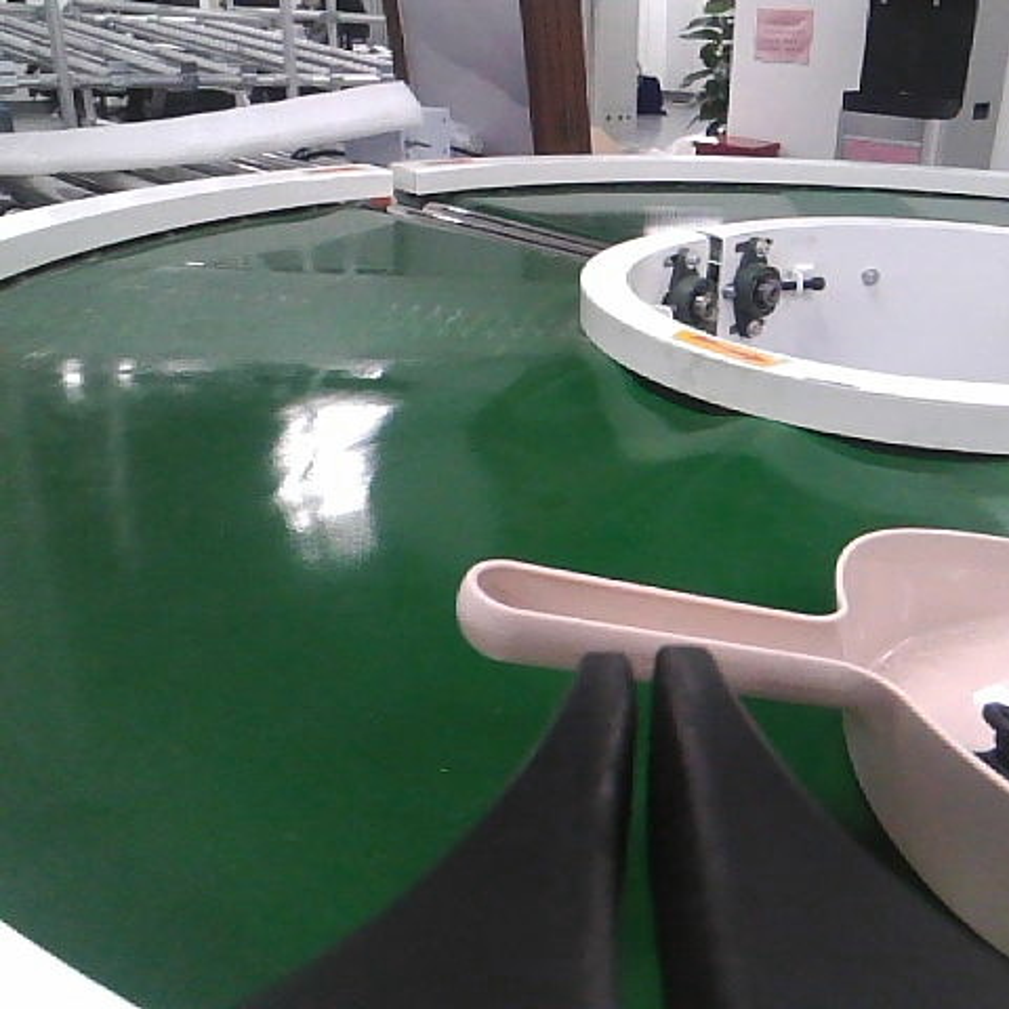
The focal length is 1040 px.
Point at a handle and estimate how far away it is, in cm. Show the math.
Location: (530, 614)
Edges: (459, 602), (859, 669)
Size in the image = sqrt((859 - 459)**2 + (669 - 602)**2) = 406 px
Physical size ~ 11.6 cm
Depth = focal length * physical size / size in the image = 1040 * 11.6 / 406 = 29.7 cm
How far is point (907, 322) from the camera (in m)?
1.153
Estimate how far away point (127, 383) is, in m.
0.681
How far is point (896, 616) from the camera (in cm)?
41.8
